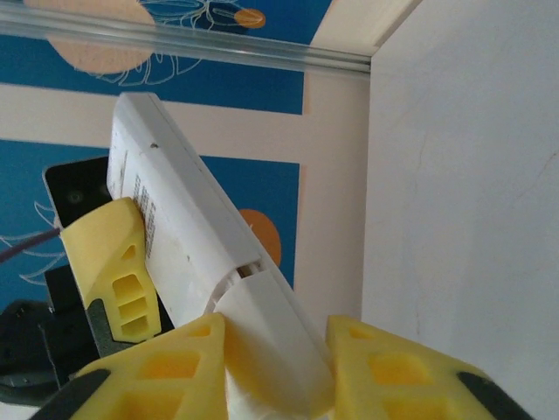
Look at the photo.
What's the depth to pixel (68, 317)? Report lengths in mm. 168 mm
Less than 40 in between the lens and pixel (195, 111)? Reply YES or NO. YES
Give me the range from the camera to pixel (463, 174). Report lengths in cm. 41.8 cm
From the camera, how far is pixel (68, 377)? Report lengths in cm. 16.3 cm
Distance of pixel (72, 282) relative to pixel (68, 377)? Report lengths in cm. 4.5 cm
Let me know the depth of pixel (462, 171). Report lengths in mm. 420 mm
